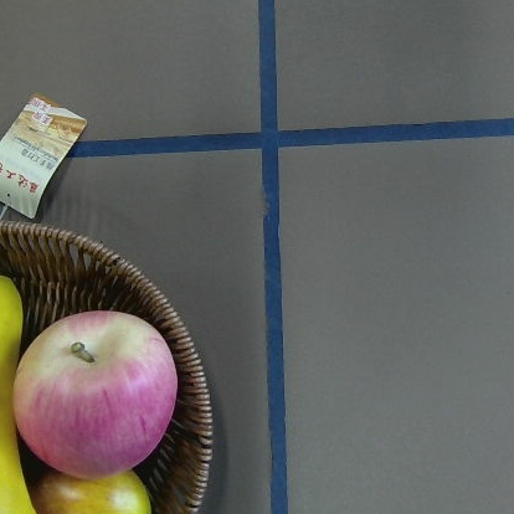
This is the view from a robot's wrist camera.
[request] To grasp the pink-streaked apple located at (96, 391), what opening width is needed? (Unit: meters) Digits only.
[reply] 0.081
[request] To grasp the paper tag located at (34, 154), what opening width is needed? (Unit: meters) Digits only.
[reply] 0.042
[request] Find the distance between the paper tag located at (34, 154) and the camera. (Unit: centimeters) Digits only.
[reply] 36.3
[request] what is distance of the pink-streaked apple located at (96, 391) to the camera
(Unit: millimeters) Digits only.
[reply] 272
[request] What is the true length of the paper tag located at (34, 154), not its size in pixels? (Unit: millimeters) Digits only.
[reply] 71
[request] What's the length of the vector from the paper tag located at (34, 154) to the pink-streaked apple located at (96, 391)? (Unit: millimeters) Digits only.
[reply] 165
